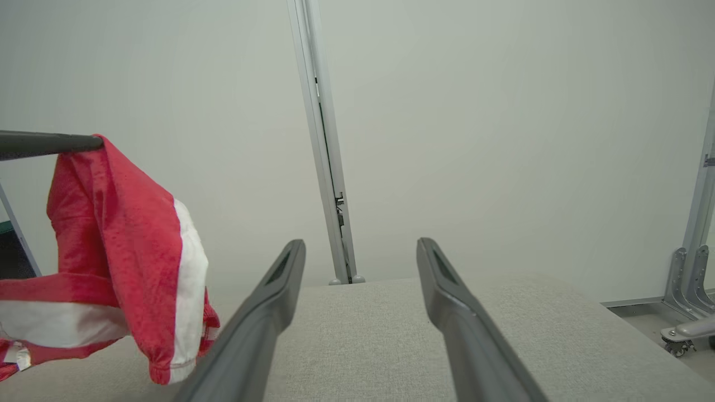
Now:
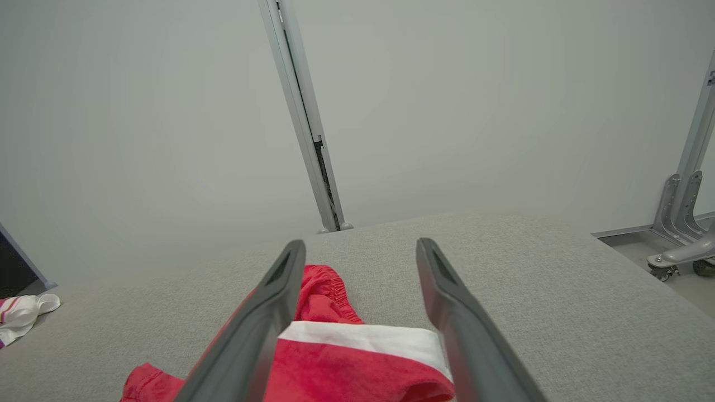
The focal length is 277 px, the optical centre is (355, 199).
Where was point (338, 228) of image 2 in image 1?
[350, 280]
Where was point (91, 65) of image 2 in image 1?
[142, 113]
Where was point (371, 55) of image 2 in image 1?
[392, 123]
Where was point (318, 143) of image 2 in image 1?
[339, 199]
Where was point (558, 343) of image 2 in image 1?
out of view
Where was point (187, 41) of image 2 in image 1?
[231, 100]
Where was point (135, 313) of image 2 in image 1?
hidden
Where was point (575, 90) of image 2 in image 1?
[579, 163]
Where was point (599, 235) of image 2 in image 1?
[608, 305]
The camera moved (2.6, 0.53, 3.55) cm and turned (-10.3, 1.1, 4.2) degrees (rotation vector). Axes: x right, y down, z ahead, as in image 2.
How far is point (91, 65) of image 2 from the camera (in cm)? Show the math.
Match in image 1: (142, 113)
Lens distortion: too large to triangulate
Depth by eye ≈ 63.8 cm
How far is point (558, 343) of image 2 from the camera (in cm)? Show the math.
Match in image 1: out of view, so can't triangulate
Depth by eye ≈ 23.4 cm
